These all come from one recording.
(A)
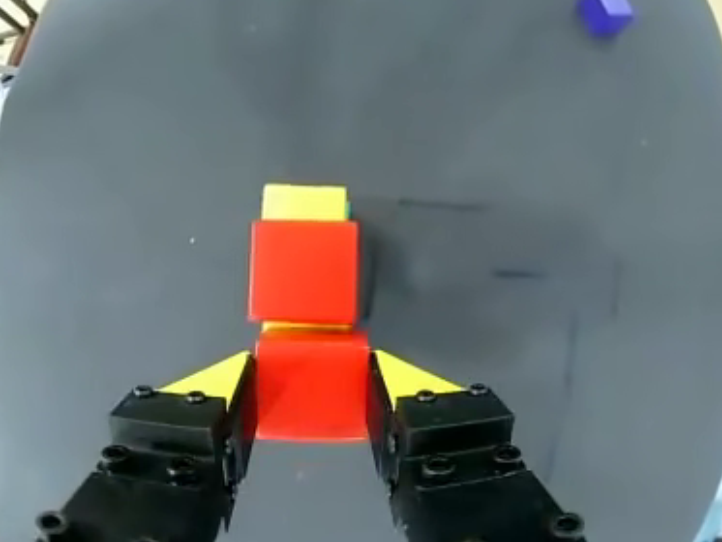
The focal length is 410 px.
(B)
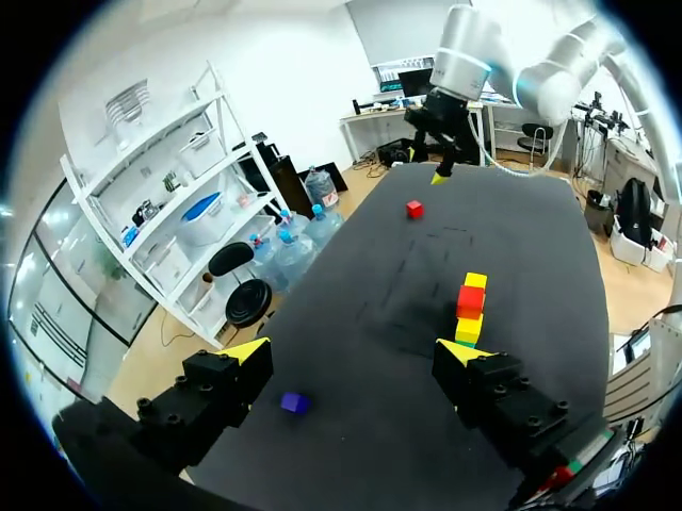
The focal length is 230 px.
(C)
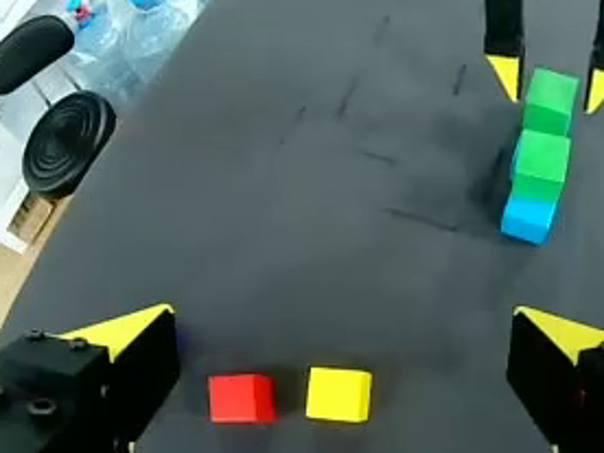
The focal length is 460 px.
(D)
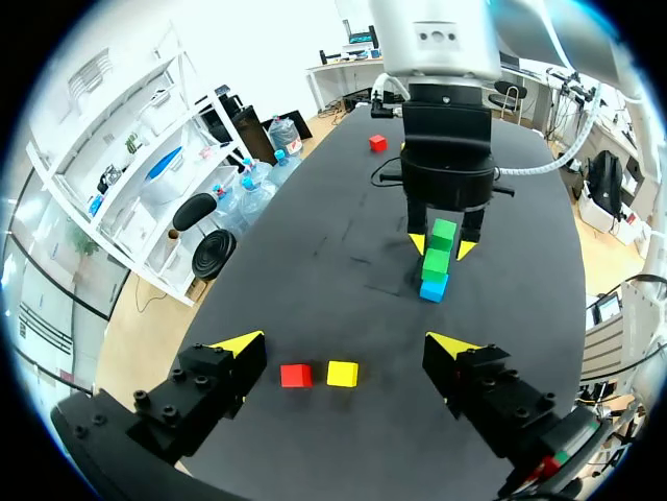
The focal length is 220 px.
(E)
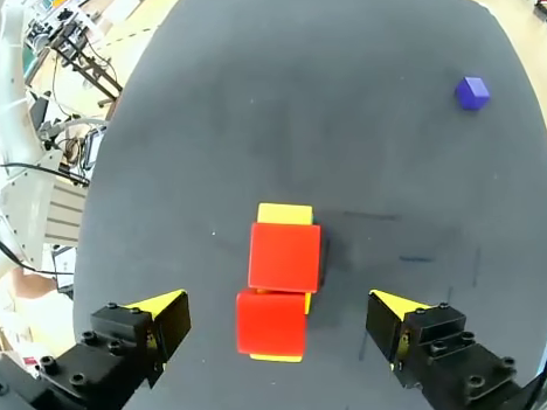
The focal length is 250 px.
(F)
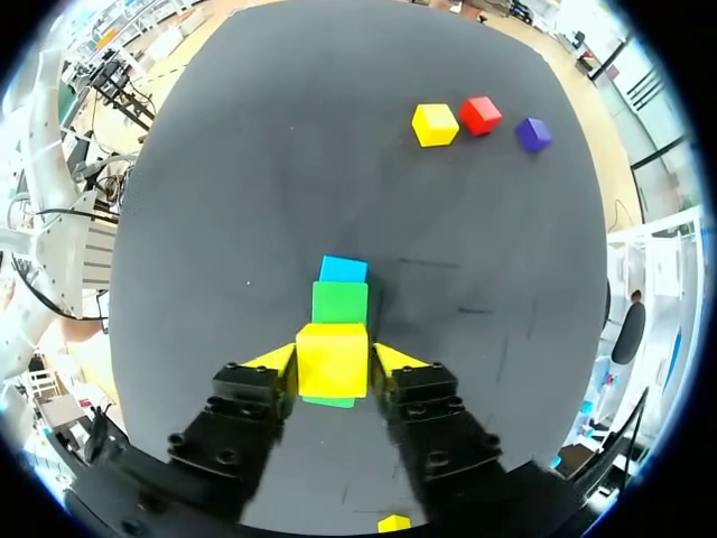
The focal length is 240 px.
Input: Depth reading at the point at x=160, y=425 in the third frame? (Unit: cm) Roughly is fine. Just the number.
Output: 30
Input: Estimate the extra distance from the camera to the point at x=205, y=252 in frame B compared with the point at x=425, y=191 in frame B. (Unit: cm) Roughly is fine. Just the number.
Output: 58
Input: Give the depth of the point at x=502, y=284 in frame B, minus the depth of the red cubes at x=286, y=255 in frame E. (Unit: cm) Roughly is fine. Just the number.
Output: 24
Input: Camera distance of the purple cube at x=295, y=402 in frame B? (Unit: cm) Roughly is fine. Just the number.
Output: 29
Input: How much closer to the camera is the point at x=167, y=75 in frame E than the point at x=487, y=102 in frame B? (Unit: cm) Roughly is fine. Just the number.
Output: 128
